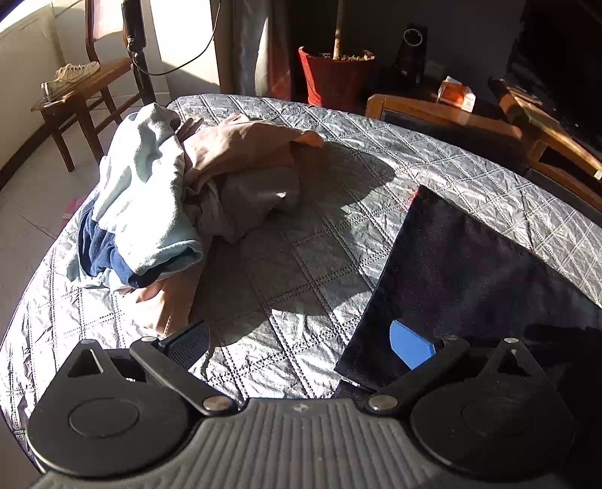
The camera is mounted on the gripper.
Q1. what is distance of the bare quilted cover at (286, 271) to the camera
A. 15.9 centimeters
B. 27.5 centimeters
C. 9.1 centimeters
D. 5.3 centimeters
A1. B

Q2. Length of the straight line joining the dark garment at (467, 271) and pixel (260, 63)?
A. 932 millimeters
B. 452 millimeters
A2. A

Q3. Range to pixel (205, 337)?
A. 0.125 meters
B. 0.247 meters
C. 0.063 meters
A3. A

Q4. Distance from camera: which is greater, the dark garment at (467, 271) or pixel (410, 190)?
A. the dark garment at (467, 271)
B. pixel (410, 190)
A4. B

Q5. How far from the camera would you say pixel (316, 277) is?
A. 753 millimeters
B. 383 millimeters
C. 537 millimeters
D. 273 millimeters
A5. D

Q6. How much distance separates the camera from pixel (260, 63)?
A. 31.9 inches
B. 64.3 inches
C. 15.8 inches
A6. A

